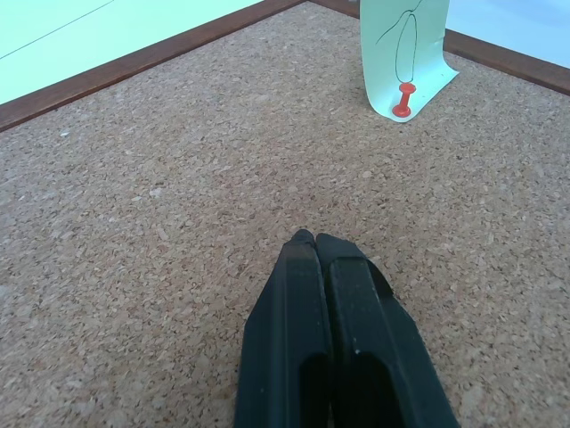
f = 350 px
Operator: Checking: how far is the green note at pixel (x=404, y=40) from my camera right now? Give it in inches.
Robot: ~5.7 inches
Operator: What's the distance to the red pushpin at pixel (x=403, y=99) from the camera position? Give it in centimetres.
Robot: ~14.2 centimetres
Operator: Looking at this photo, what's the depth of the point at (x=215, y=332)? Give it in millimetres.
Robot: ~91 millimetres
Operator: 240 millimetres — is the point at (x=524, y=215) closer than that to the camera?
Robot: Yes
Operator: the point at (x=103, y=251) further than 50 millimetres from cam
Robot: Yes
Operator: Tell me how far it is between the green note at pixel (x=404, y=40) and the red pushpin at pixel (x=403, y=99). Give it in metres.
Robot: ~0.026 metres
